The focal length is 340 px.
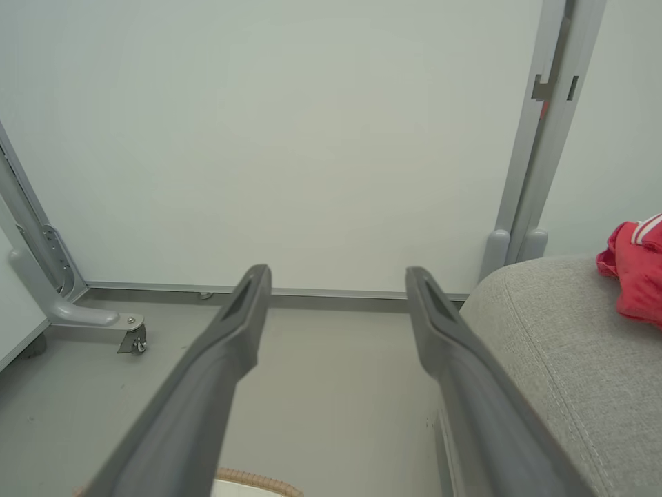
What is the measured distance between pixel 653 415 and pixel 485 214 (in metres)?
0.49

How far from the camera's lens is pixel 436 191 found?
64.3 centimetres

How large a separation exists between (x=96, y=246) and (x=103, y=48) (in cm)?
44.3

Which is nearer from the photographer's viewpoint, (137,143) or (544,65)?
(544,65)

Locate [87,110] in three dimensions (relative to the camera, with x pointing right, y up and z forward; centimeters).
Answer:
(-46.5, 26.5, 64.6)

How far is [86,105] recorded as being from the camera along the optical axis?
0.64m

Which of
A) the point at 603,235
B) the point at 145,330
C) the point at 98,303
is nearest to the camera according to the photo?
the point at 603,235

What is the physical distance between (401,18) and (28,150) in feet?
2.57

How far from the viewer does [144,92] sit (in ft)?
2.03

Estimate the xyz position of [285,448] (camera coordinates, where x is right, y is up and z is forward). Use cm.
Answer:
(-7.8, -34.6, 55.4)

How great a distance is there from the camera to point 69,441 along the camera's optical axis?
1.892 ft

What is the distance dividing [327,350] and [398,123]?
19.06 inches

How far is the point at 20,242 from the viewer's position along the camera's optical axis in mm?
690

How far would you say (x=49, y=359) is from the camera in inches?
29.65

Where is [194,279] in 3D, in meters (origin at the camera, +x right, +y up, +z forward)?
(-0.337, -0.076, 0.822)

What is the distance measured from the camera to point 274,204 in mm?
697

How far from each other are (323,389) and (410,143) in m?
0.49

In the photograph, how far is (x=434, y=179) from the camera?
0.63 m

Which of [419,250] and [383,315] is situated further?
[383,315]

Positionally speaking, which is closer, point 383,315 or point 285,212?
point 285,212

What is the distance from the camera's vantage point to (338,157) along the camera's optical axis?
2.081ft

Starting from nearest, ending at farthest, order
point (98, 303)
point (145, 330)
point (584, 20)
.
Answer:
1. point (584, 20)
2. point (145, 330)
3. point (98, 303)

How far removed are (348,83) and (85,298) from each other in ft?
3.07
